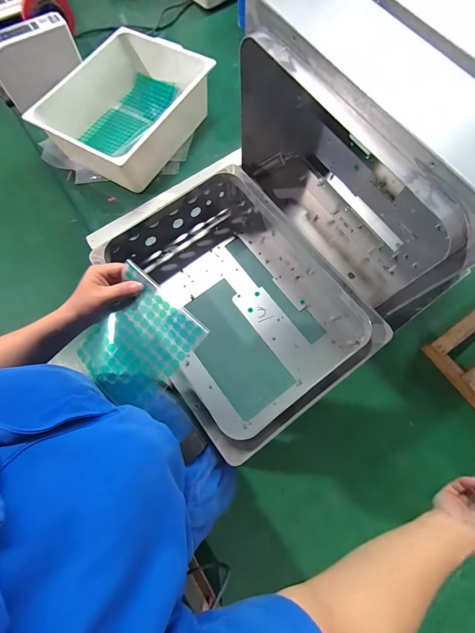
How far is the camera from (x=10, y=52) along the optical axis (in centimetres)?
76.7

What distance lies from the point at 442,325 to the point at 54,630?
5.284 feet

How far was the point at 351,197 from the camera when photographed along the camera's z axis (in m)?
0.684

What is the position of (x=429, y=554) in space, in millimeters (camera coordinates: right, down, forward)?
(209, 259, 312)

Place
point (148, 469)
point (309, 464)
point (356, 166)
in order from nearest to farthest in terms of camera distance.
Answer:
point (148, 469)
point (356, 166)
point (309, 464)

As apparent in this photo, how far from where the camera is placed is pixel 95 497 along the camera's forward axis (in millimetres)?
199

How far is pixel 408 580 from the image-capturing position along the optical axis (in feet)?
0.943

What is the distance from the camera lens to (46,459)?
0.202 meters

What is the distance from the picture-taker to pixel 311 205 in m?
0.718

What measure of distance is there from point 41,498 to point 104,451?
49 mm

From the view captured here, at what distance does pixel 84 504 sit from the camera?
0.632 ft

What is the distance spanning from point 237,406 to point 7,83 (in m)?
1.143

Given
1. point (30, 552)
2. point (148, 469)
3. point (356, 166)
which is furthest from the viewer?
point (356, 166)

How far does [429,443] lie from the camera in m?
1.142

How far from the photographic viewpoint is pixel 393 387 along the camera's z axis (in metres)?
1.260

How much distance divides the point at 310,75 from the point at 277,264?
1.106 feet

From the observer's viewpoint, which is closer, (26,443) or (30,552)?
(30,552)

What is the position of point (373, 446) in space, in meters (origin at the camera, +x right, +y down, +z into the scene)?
(0.560, 0.536, 1.183)

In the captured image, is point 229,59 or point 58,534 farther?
point 229,59

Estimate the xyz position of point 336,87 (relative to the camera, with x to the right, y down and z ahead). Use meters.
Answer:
(0.119, -0.274, 0.344)

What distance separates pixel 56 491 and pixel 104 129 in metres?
0.836

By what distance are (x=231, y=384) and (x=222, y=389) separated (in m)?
0.021

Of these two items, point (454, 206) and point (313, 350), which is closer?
point (454, 206)
